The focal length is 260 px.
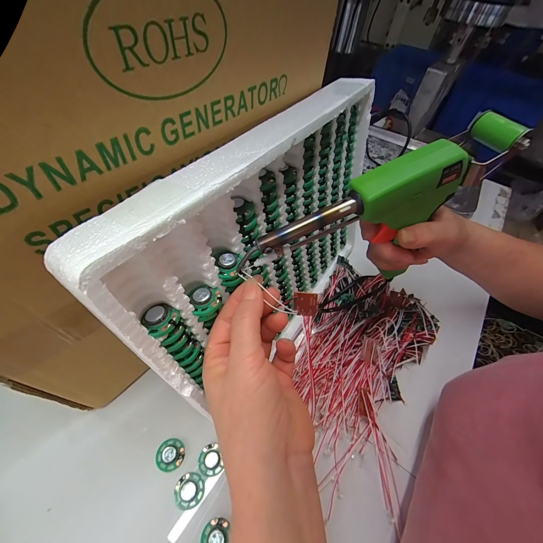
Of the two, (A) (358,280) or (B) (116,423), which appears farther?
(A) (358,280)

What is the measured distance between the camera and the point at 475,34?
56.7 cm

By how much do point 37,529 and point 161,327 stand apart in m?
0.241

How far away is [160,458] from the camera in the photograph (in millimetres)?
264

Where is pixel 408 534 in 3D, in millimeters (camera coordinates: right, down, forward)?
(109, 209, 205)

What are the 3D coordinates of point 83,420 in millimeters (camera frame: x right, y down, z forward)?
(-208, 164, 285)

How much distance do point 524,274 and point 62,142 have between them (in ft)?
1.407

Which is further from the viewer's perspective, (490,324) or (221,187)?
(490,324)

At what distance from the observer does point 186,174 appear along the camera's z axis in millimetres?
163

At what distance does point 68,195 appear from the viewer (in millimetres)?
141

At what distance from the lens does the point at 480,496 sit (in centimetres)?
17.3

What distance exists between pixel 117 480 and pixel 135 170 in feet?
1.000

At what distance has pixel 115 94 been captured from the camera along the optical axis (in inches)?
5.17

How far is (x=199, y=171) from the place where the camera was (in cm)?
16.6

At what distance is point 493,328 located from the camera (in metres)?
0.663

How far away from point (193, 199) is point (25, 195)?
0.080 m

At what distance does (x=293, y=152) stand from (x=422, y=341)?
279 millimetres

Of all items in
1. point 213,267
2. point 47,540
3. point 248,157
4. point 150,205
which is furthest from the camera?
point 47,540

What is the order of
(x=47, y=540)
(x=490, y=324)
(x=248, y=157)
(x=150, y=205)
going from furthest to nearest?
1. (x=490, y=324)
2. (x=47, y=540)
3. (x=248, y=157)
4. (x=150, y=205)

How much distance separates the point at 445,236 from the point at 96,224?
10.19 inches

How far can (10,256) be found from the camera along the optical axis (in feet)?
0.454

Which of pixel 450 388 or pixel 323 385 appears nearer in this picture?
pixel 450 388

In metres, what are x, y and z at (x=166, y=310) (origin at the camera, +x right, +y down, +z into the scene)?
(-0.074, 0.027, 0.182)
